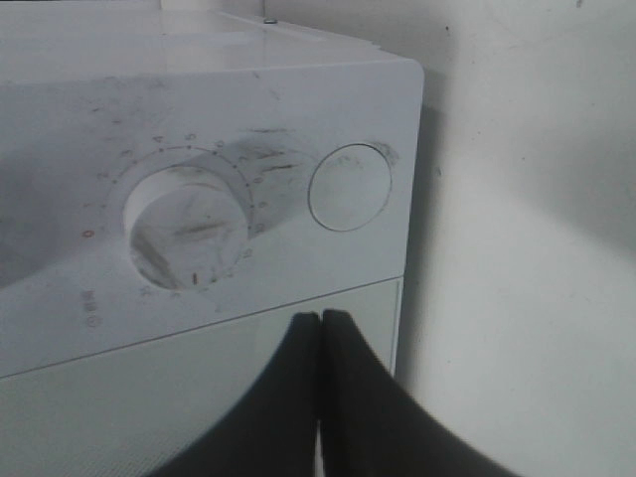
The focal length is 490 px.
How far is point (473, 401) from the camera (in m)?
0.21
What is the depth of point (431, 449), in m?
0.07
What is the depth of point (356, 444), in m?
0.07
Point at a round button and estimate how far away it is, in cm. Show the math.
Location: (350, 189)
Opposite edges: (350, 145), (350, 230)
Size in pixels = 230 − 145 = 85 px
True size ≈ 3.4 cm
Distance from the camera = focal length × true size / size in pixels = 490 × 3.4 / 85 = 19.6 cm
